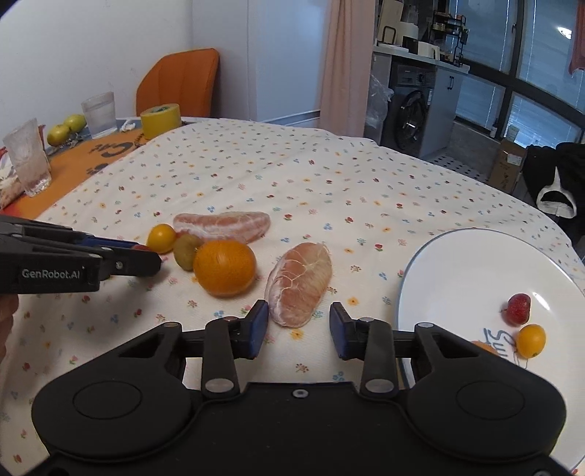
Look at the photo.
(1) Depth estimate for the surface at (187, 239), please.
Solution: around 0.201 m
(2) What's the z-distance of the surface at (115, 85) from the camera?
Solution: around 0.874 m
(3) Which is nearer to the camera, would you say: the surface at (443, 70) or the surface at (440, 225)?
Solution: the surface at (440, 225)
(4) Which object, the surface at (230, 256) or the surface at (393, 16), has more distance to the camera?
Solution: the surface at (393, 16)
